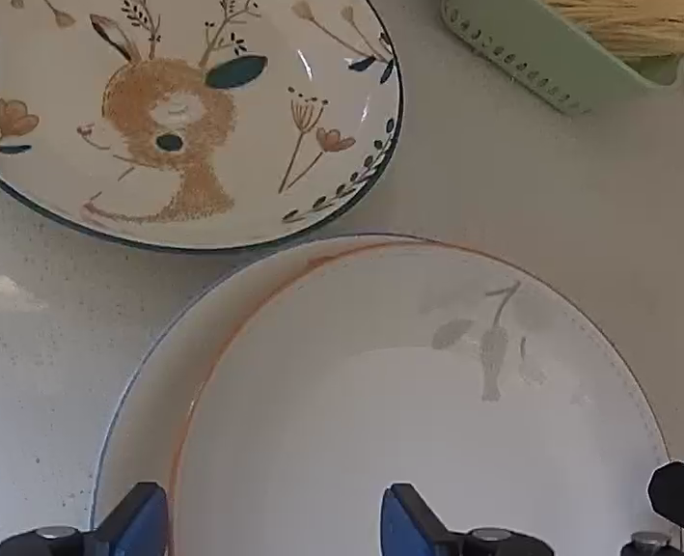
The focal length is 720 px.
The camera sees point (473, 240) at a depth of 30.5 centimetres.
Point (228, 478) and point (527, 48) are 24.3 centimetres apart.
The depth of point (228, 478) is 20.2 centimetres.
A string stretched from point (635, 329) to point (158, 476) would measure 23.7 centimetres.
